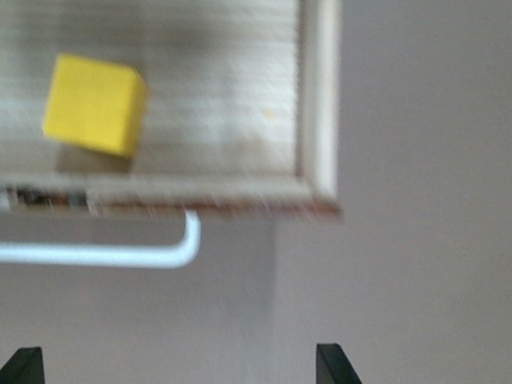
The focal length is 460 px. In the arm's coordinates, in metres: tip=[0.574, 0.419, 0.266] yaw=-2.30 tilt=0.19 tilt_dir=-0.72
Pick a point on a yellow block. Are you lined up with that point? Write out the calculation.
Yellow block: pixel (97, 98)
Spot straight below the gripper: (197, 270)
Error right in the picture ≈ -0.054 m
Error up in the picture ≈ 0.118 m
Picture right, in the arm's axes = (cos(yaw), sin(yaw)) = (cos(-2.30), sin(-2.30)) = (-0.666, -0.746)
Picture up, in the arm's axes = (-sin(yaw), cos(yaw)) = (0.746, -0.666)
Move = error right * picture right + error up * picture up = -0.054 * (-0.666, -0.746) + 0.118 * (0.746, -0.666) = (0.124, -0.038) m
Goal = tip + move = (0.574, 0.419) + (0.124, -0.038) = (0.698, 0.381) m
Length of the move = sqrt(0.124^2 + (-0.038)^2) = 0.130 m
Lined up (within 0.02 m)? 0.130 >= 0.02, so no
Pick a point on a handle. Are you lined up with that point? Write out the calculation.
Handle: pixel (177, 255)
Spot straight below the gripper: (197, 270)
Error right in the picture ≈ -0.009 m
Error up in the picture ≈ 0.025 m
Picture right, in the arm's axes = (cos(yaw), sin(yaw)) = (cos(-2.30), sin(-2.30)) = (-0.666, -0.746)
Picture up, in the arm's axes = (-sin(yaw), cos(yaw)) = (0.746, -0.666)
Move = error right * picture right + error up * picture up = -0.009 * (-0.666, -0.746) + 0.025 * (0.746, -0.666) = (0.025, -0.010) m
Goal = tip + move = (0.574, 0.419) + (0.025, -0.010) = (0.599, 0.409) m
Length of the move = sqrt(0.025^2 + (-0.010)^2) = 0.027 m
Lined up (within 0.02 m)? 0.027 >= 0.02, so no
